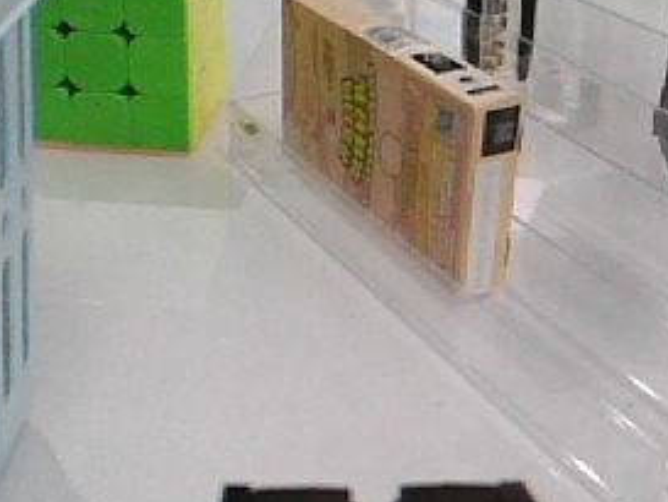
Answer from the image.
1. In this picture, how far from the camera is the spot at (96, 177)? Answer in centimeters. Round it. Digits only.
57
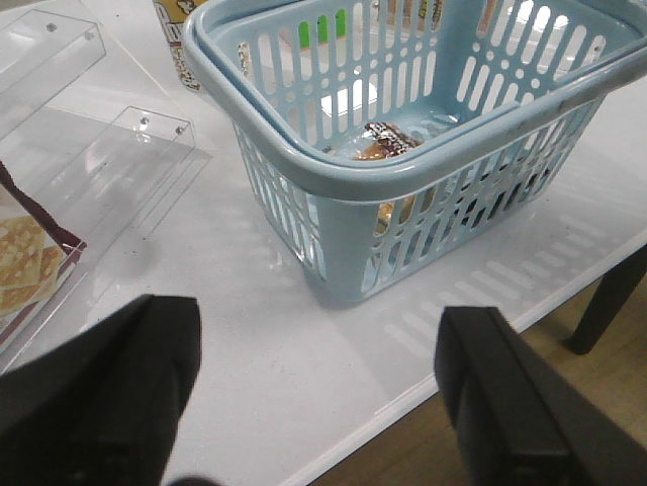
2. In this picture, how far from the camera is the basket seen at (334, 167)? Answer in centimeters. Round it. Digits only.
26
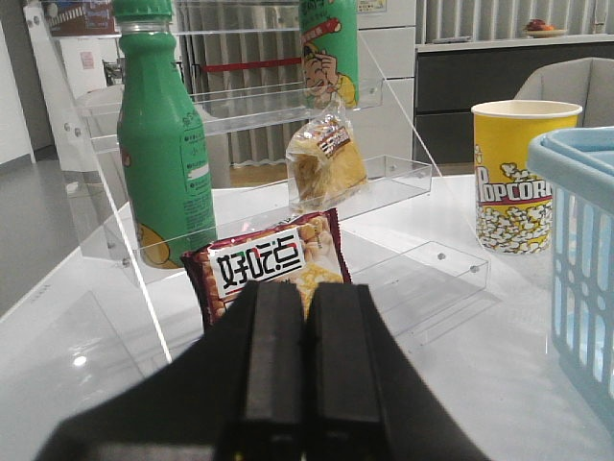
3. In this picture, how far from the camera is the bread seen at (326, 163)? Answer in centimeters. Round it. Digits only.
45
